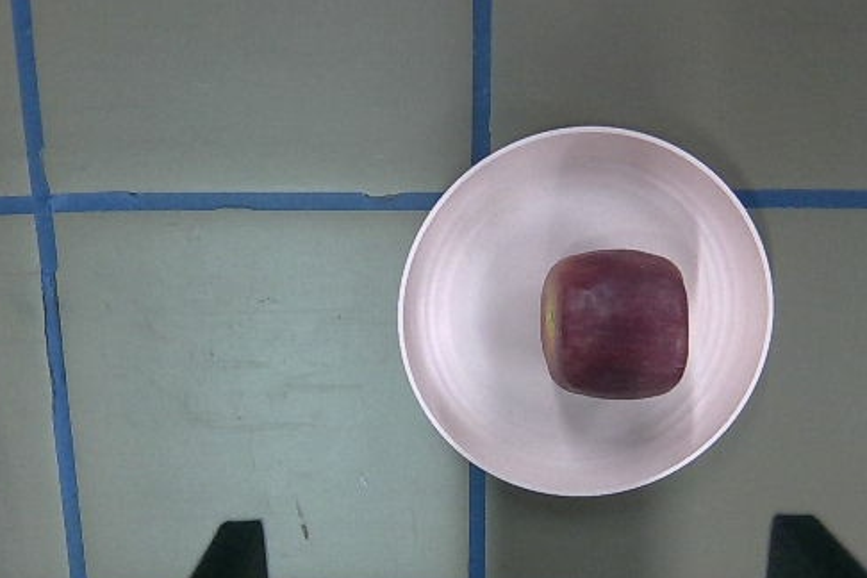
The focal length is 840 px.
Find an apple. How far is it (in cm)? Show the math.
Position in the image: (612, 304)
Edge pixels: (614, 250), (614, 398)
Apparent span = 398 - 250 = 148 px
Physical span ≈ 7.1 cm
Depth = focal length × physical span / apparent span = 840 × 7.1 / 148 = 40.3 cm
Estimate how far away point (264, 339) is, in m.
0.469
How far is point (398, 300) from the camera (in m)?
0.434
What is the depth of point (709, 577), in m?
0.499
